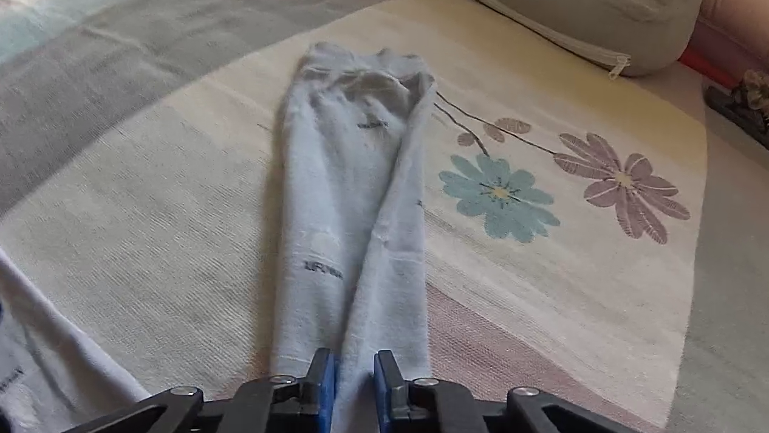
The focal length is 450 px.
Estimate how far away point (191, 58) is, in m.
0.309
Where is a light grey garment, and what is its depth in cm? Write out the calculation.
Pixel: (353, 256)
Opposite edges: (279, 263), (424, 264)
Size in pixels = sqrt((424 - 279)**2 + (264 - 263)**2) = 145 px
Actual size ~ 6.5 cm
Depth = focal length * actual size / size in pixels = 450 * 6.5 / 145 = 20.2 cm
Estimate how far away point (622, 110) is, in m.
0.340
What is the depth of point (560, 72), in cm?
36.4
